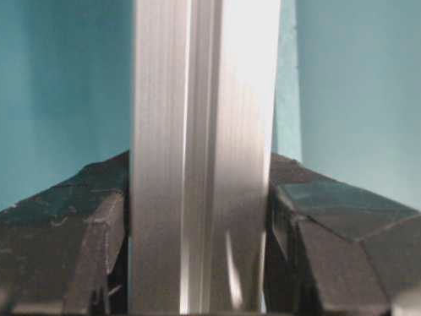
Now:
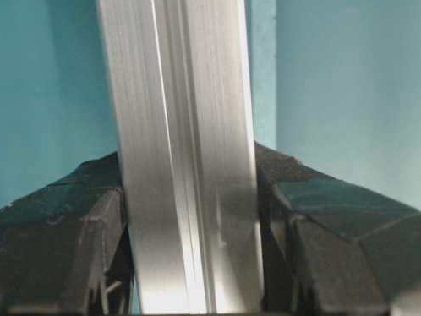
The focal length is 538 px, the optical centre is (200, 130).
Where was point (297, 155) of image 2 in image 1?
[323, 167]
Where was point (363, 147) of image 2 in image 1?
[390, 158]
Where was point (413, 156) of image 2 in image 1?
out of view
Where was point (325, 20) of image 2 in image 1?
[346, 30]
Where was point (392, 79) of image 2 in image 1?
[416, 87]
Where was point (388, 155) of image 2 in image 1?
[416, 166]
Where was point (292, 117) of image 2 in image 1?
[316, 128]
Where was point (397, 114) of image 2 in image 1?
out of view
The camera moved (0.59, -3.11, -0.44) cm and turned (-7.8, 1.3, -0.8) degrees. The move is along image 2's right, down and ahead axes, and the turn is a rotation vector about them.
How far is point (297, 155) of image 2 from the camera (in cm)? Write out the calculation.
In image 1: (323, 167)
Lens distortion: small
Without the rotation = (323, 167) rotated by (7.8, -1.3, 0.8) degrees = (310, 95)
Parallax in y = 95 - 155 = -60 px
Pixels from centre = 95 - 130 = -35 px
Depth = (focal length · move down - pixels from centre · move ahead) / parallax = (538 · (-3.11) - (-35) · (-0.44)) / (-60) = (-1673.18 - 15.4) / (-60) = -1688.58 / (-60) = 28.1 cm
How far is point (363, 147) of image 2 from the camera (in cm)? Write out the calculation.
In image 1: (390, 158)
Lens distortion: small
Without the rotation = (390, 158) rotated by (7.8, -1.3, 0.8) degrees = (377, 87)
Parallax in y = 87 - 147 = -60 px
Pixels from centre = 87 - 130 = -43 px
Depth = (focal length · move down - pixels from centre · move ahead) / parallax = (538 · (-3.11) - (-43) · (-0.44)) / (-60) = (-1673.18 - 18.92) / (-60) = -1692.1 / (-60) = 28.2 cm
